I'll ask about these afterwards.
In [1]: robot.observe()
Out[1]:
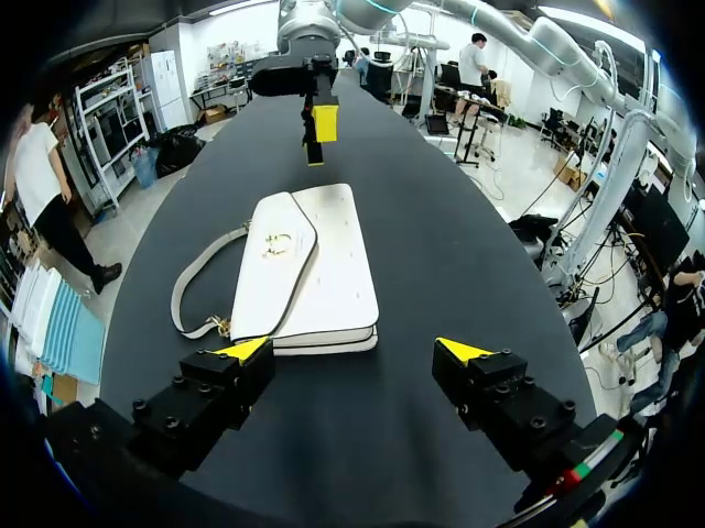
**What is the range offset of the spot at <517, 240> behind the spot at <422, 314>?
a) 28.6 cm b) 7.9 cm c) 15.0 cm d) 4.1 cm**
b

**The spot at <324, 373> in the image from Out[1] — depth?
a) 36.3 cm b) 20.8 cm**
b

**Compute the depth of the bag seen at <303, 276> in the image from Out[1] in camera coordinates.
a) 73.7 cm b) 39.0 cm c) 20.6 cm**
c

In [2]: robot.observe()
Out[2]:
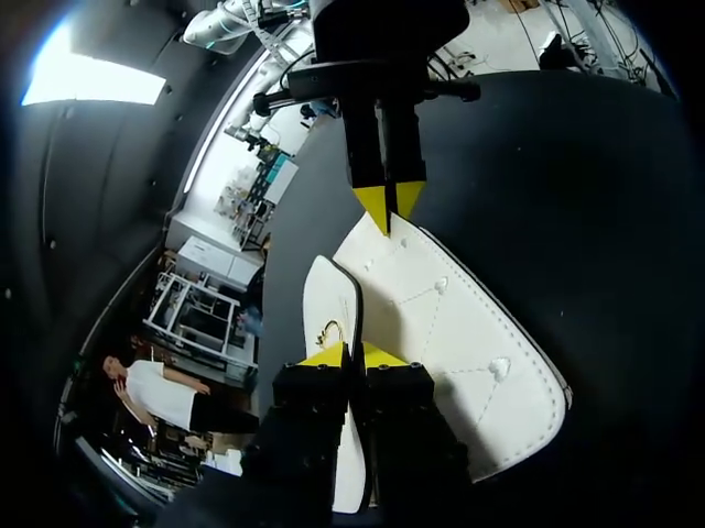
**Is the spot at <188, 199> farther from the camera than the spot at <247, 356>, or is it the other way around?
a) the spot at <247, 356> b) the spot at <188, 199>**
b

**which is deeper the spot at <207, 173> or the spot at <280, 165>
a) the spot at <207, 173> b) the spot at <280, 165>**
a

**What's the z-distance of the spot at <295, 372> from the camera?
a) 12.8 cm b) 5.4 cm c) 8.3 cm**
c

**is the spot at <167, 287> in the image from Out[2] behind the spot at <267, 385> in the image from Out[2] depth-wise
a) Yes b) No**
a

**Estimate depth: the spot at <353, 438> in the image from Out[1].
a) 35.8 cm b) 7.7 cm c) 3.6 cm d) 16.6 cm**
d

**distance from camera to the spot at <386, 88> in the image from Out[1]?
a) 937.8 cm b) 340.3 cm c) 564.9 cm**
b

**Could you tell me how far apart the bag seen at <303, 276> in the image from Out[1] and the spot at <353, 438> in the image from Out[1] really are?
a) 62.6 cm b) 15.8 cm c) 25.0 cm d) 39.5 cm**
b

